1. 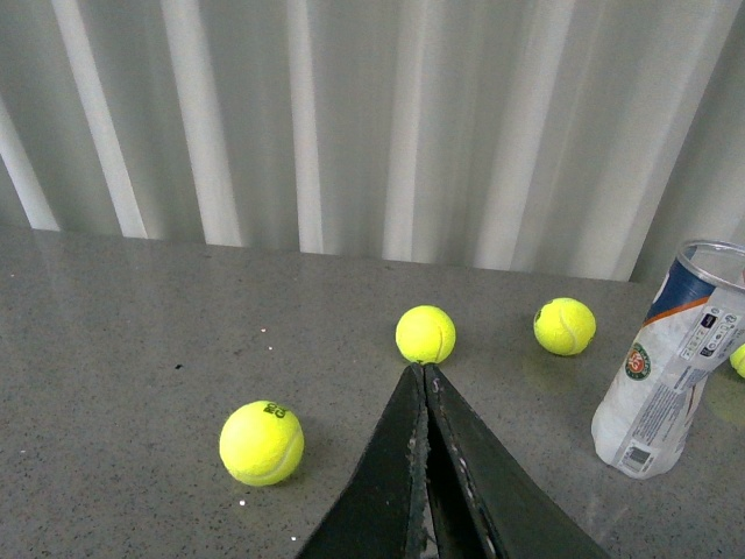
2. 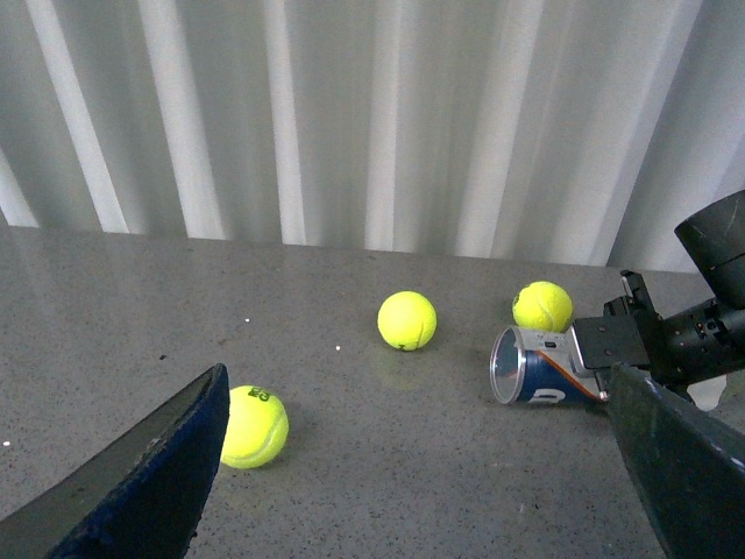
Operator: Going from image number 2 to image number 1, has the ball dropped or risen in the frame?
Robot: Dropped
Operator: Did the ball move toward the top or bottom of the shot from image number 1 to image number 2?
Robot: Top
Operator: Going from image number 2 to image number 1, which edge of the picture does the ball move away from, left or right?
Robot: Right
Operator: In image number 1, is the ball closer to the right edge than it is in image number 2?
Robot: No
